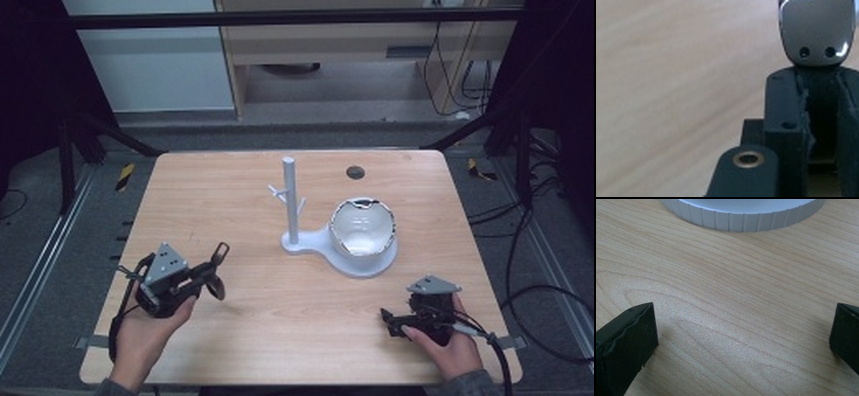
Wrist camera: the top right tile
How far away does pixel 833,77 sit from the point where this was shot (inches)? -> Its depth is about 4.2 in.
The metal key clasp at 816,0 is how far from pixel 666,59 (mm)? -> Just about 217 mm.
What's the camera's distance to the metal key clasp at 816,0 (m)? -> Looks like 0.104 m.
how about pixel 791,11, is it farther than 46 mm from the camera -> Yes.
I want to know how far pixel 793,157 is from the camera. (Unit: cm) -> It's about 8.1 cm away.
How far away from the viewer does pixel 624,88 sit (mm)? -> It's 299 mm away.
